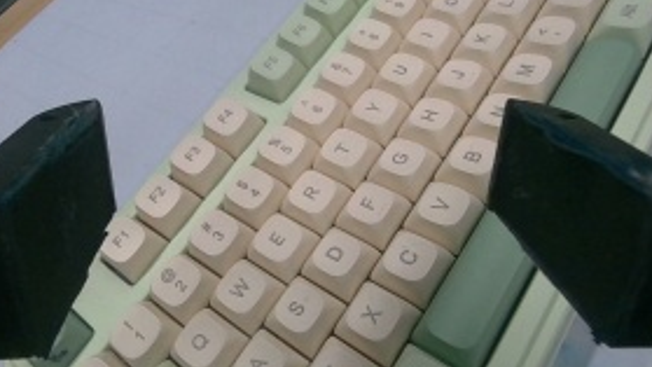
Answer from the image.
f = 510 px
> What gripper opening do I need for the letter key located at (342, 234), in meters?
Approx. 0.015 meters.
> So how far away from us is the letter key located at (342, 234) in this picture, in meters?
Approx. 0.152 meters.
